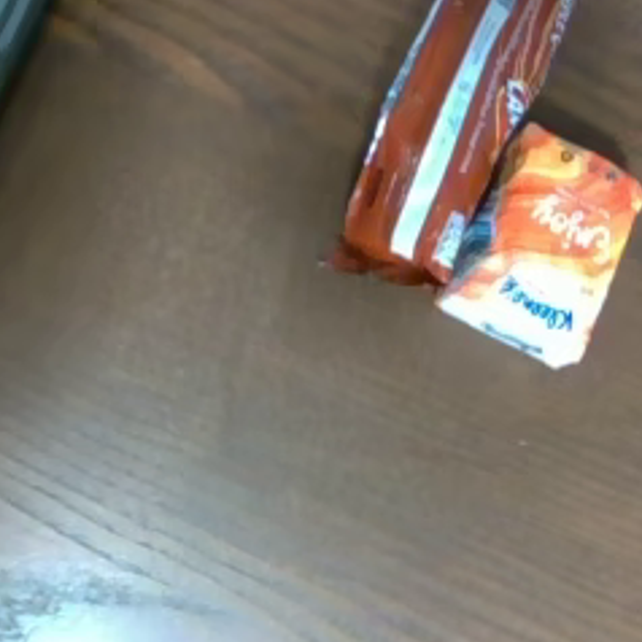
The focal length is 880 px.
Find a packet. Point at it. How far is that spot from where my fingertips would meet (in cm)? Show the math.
Where the fingertips would meet: at (268, 624), depth: about 9.5 cm
Packet: at (476, 66), depth: about 31.1 cm
Forward = object depth - fingertip depth = 31.1 - 9.5 = 21.6 cm
Right of the fingertips: about 7.2 cm
Down from the fingertips: about -12.2 cm
Total distance = sqrt(forward^2 + right^2 + down^2) = sqrt(21.6^2 + 7.2^2 + (-12.2)^2) = 25.8 cm
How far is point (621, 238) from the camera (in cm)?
31.0
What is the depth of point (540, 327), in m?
0.304
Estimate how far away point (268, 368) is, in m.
0.334
